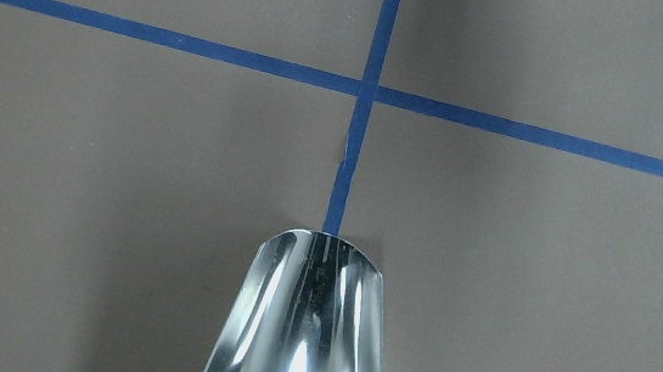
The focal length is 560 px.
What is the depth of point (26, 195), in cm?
33.4
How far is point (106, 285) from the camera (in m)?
0.329
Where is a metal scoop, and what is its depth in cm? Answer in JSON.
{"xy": [296, 359], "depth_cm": 30.0}
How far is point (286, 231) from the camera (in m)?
0.323
